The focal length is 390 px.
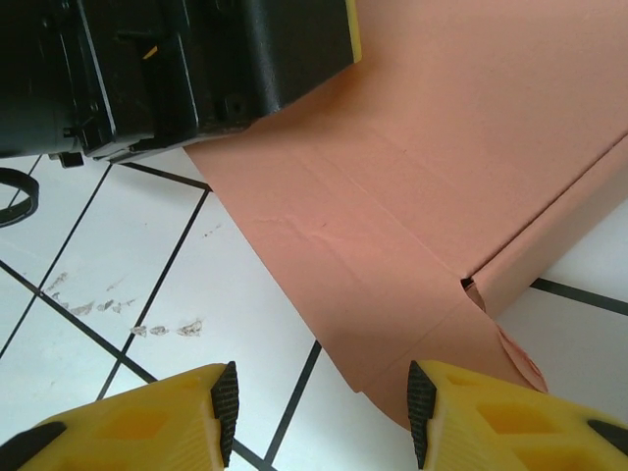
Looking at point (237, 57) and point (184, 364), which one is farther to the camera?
point (184, 364)

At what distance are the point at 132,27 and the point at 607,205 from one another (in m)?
0.145

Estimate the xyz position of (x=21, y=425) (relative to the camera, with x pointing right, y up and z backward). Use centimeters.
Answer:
(-16.1, -10.2, -21.2)

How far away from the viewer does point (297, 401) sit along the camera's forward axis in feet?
0.494

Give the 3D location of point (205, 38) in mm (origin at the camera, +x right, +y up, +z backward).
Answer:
(-26, 49, -93)

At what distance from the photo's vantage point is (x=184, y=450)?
0.062m

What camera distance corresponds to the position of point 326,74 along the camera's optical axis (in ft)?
0.365

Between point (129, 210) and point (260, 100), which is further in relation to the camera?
point (129, 210)

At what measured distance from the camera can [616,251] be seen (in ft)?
0.406

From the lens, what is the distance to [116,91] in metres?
0.087

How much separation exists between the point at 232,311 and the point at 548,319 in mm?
127

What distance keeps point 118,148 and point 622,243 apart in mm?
155

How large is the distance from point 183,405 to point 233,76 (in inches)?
3.08

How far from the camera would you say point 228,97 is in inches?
3.80

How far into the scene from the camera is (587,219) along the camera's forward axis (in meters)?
0.121

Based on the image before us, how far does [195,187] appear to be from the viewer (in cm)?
22.1

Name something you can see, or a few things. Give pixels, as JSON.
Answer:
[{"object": "box", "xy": [442, 147]}]

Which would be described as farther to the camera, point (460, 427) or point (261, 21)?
point (261, 21)
